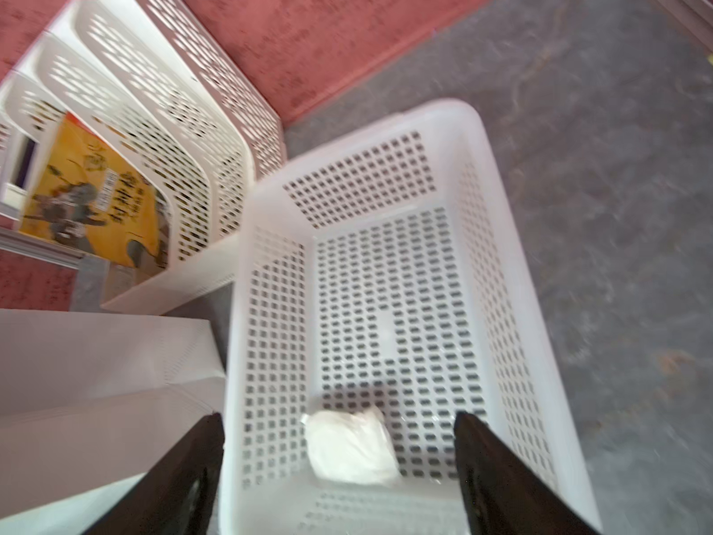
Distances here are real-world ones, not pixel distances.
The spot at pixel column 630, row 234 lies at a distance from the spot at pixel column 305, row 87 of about 18.5 inches.
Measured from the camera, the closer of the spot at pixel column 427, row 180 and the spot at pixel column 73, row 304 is the spot at pixel column 427, row 180.
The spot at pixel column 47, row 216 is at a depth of 12.5 inches.
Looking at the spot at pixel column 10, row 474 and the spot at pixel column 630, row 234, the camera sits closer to the spot at pixel column 10, row 474.
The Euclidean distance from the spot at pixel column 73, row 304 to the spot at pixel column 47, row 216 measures 18.9 inches.
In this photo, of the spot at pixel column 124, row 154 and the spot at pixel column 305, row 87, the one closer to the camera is the spot at pixel column 124, row 154.
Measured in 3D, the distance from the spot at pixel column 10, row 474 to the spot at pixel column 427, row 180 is 16.5 inches.
